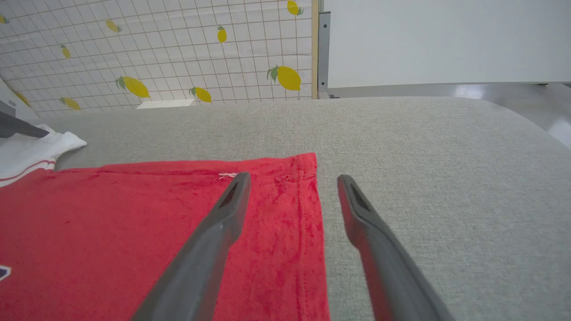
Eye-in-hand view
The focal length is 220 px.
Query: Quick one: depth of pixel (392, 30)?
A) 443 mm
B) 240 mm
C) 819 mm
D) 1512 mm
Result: C)
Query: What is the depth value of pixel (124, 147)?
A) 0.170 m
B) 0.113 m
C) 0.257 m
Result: C)
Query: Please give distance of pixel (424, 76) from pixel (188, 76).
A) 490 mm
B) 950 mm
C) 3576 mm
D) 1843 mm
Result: B)
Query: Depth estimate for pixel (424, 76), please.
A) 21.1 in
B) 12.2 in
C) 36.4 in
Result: C)
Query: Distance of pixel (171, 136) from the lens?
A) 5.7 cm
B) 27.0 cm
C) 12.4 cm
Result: B)
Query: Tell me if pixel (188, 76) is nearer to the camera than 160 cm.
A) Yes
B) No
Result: A)
